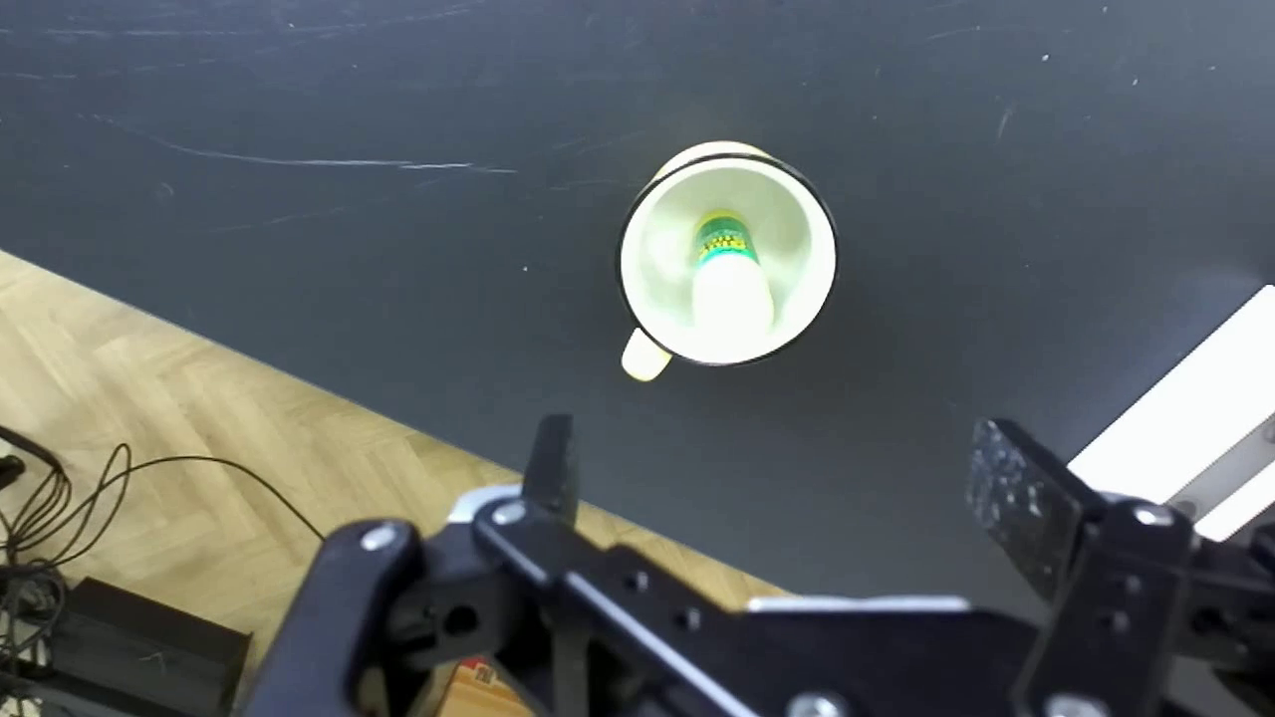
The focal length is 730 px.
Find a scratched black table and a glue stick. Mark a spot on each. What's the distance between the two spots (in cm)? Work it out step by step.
Scratched black table: pixel (300, 229), depth ≈ 41.1 cm
Glue stick: pixel (730, 271), depth ≈ 30.3 cm
Offset in the image plane ≈ 23.2 cm
Depth offset = 41.1 - 30.3 = 10.8 cm
Straight-line distance = √(offset in the image plane² + depth offset²) = √(23.2² + 10.8²) = 25.6 cm
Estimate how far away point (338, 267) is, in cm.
41.9
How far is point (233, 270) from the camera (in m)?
0.424
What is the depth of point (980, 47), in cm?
35.5
